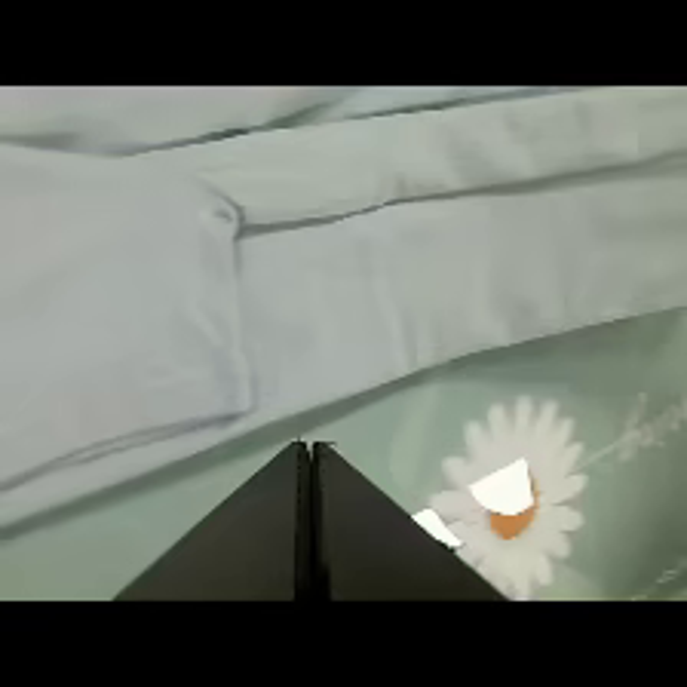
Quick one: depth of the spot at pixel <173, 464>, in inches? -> ~12.0in
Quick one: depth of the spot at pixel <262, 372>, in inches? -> ~12.7in
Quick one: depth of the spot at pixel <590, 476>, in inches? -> ~17.7in
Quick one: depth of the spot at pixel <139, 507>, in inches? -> ~11.7in
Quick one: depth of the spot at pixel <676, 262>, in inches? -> ~18.8in
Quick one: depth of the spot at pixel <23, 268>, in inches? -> ~10.5in
